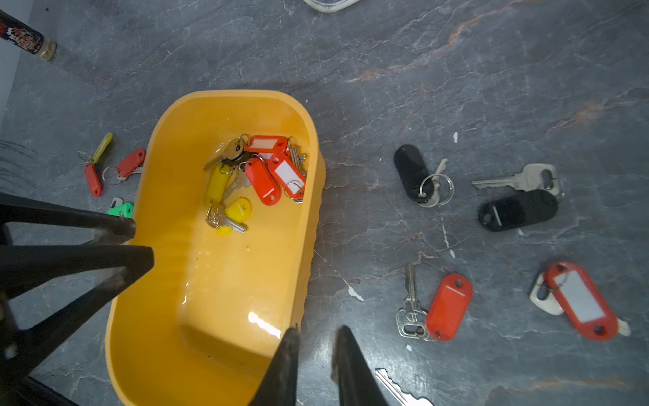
Suppose the green tag seen at column 122, row 207 is pushed on its left side, camera view. Does it slide toward the red-tagged key seen at column 264, row 185?
Options: yes | no

yes

If this photo were rotated 90 degrees clockwise, would the green tag seen at column 122, row 207 be below or above the red-tagged key seen at column 264, row 185?
Options: below | above

above

Would it be a mistake to describe the red tag seen at column 454, row 295 as being to the left of the yellow-tagged key seen at column 240, row 210 in this photo?
Options: no | yes

yes

In image pixel coordinates, with x growing rightward, does the red tag seen at column 454, row 295 have a larger x value than the yellow-tagged key seen at column 240, row 210?
Options: no | yes

yes

Suppose the image is mirrored top-to-bottom; is the red-tagged key seen at column 264, row 185 then positioned lower in it than the red tag seen at column 454, row 295?
Options: yes | no

yes

